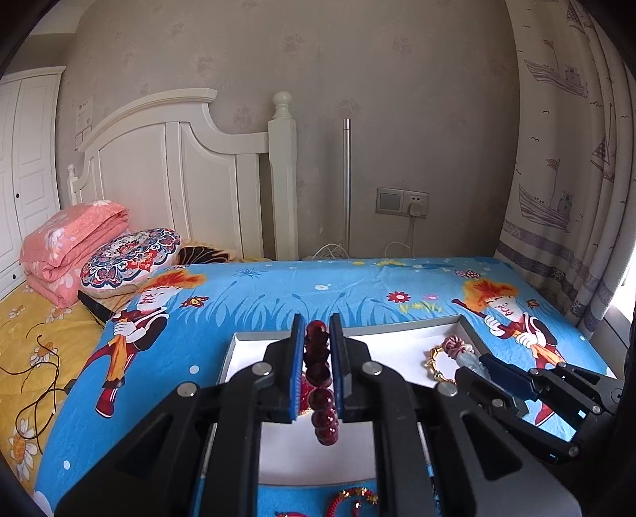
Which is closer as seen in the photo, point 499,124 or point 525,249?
point 525,249

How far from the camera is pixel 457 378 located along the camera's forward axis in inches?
5.41

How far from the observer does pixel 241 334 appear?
263 millimetres

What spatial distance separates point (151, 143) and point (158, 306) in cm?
79.6

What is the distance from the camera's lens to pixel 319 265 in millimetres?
470

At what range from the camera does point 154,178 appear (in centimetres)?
80.2

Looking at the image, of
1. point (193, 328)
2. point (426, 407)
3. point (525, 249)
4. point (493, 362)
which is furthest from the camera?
point (525, 249)

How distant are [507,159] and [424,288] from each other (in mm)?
651

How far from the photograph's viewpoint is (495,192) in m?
0.667

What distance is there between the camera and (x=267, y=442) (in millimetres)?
170

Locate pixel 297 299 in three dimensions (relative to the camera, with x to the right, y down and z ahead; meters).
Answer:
(-0.030, 0.058, 0.377)

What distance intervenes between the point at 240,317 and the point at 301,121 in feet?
2.095

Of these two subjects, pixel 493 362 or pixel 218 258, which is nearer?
pixel 493 362

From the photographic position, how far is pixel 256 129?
722 millimetres

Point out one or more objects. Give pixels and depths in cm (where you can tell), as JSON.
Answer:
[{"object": "dark red bead bracelet", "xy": [324, 402]}, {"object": "red cord bracelet", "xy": [353, 496]}, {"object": "pink blanket", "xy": [71, 247]}, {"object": "white-lined grey tray", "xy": [393, 350], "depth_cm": 26.8}, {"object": "curtain", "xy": [564, 158]}, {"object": "white headboard", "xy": [179, 179], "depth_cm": 78.9}]

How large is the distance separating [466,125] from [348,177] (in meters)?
0.450

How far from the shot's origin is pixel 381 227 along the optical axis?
2.620ft

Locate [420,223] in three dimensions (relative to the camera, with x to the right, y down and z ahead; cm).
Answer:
(34.7, -13.0, 76.9)
